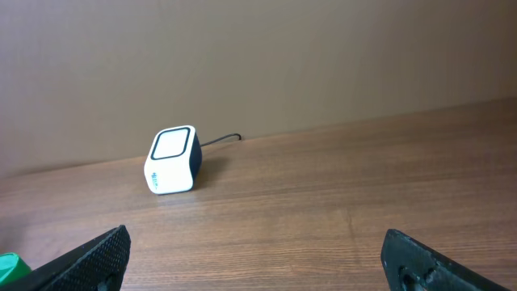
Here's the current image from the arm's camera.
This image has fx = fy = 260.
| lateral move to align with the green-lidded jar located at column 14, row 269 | Left 10 in. |
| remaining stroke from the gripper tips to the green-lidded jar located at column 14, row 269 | 5 in. |
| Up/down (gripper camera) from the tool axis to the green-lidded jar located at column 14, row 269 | Down. |
